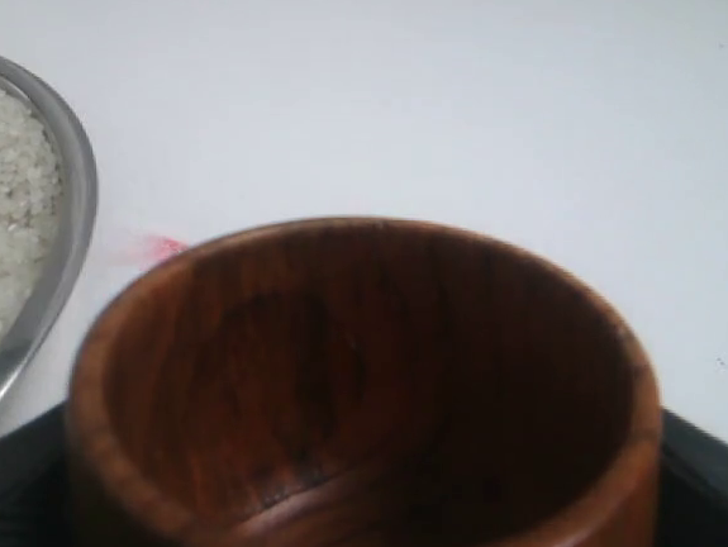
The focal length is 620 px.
Which one is less deep in the scene, the surface at <429, 42> or the surface at <46, 445>? Reply in plain English. -> The surface at <429, 42> and the surface at <46, 445> differ in depth, and the closer of them is the surface at <46, 445>.
Which has the larger distance to the camera, the surface at <652, 500> or the surface at <319, 277>? Reply in plain English. -> Of the surface at <652, 500> and the surface at <319, 277>, the one farther from the camera is the surface at <319, 277>.
Length of the straight line joining the surface at <8, 517> and the surface at <46, 445>? Reply in plain English. -> Between the surface at <8, 517> and the surface at <46, 445>, the distance is 1 cm.
Relative to the camera, is the surface at <588, 267> farther off than the surface at <337, 120>? Answer yes or no. -> No
Find the distance between the surface at <337, 120> and the surface at <652, 500>. Reply in plain English. -> The surface at <337, 120> and the surface at <652, 500> are 21 cm apart.
